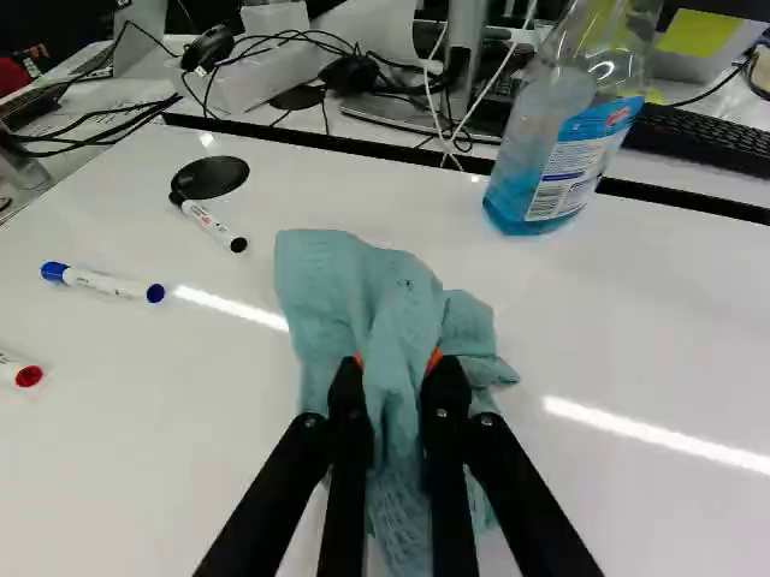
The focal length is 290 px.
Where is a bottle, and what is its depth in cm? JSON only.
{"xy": [579, 102], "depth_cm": 19.6}
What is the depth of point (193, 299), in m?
0.244
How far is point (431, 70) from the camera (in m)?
0.494
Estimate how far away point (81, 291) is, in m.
0.249
